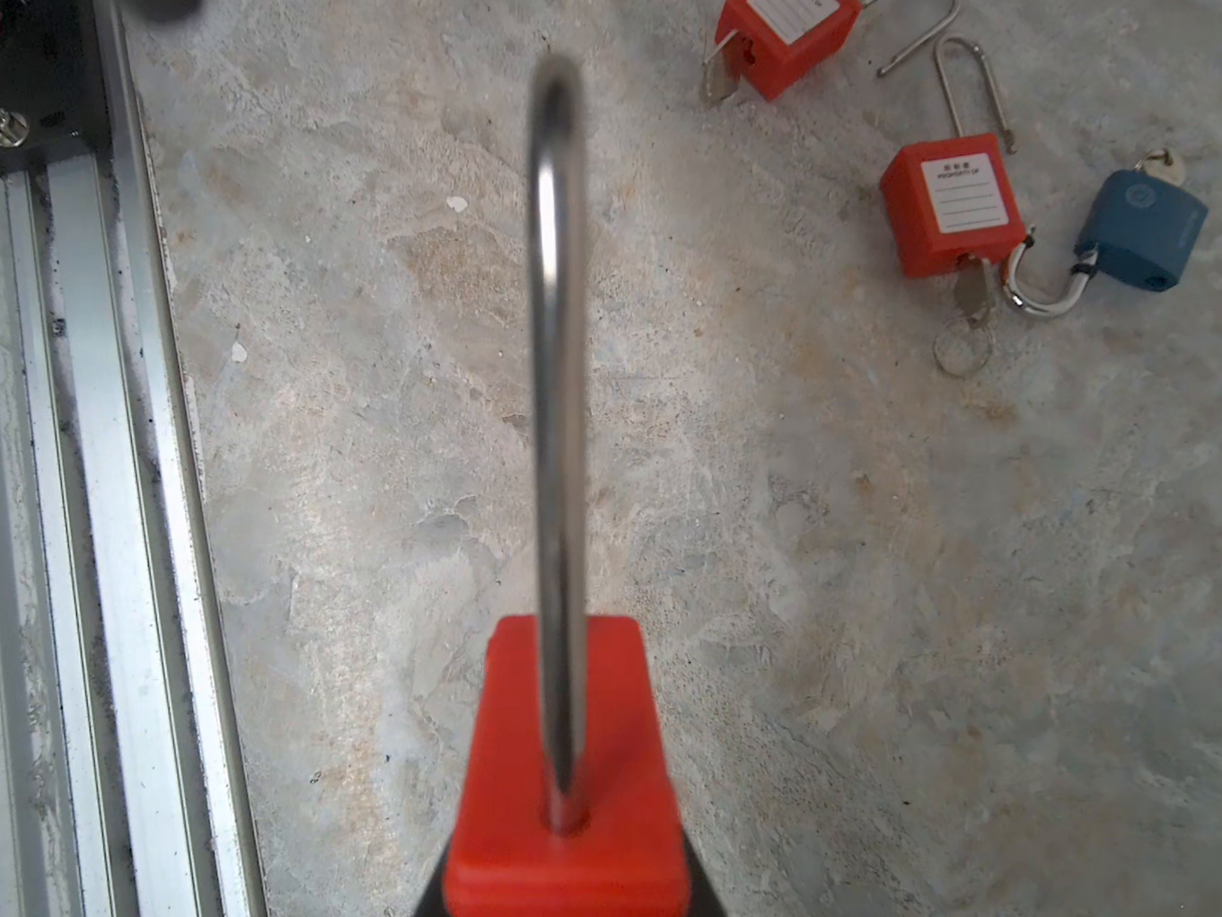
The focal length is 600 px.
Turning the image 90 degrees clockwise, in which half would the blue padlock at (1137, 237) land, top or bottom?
bottom
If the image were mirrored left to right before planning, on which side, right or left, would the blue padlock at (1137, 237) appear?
left
